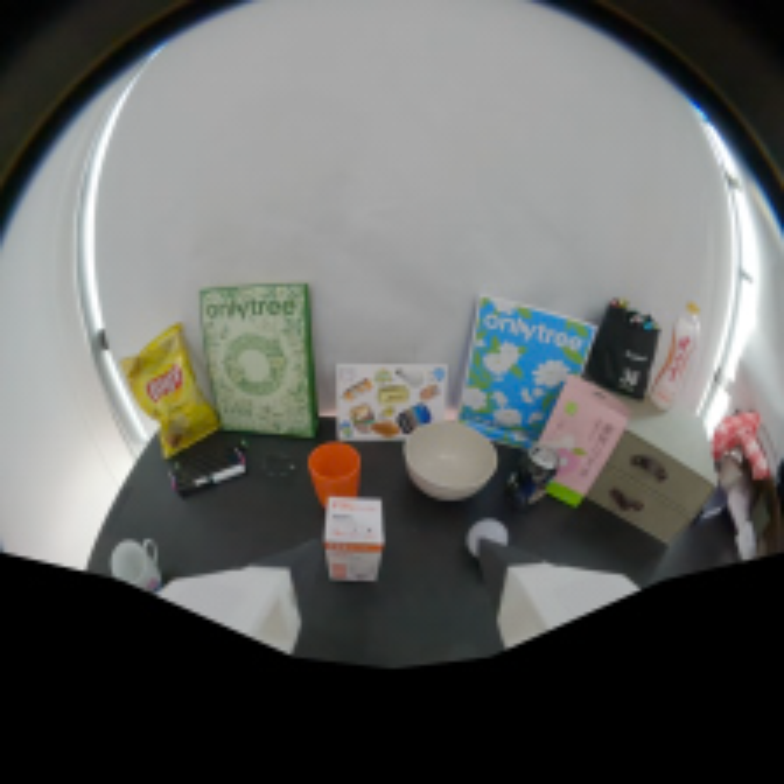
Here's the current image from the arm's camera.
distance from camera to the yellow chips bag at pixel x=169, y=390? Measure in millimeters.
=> 470mm
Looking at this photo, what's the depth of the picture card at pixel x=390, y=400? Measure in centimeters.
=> 57.5cm
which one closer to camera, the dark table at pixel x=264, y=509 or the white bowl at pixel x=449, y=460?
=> the dark table
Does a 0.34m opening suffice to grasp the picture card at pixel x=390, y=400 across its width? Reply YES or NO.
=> YES
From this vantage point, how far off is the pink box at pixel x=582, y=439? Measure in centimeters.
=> 43.6cm
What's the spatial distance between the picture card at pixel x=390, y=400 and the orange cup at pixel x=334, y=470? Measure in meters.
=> 0.178m
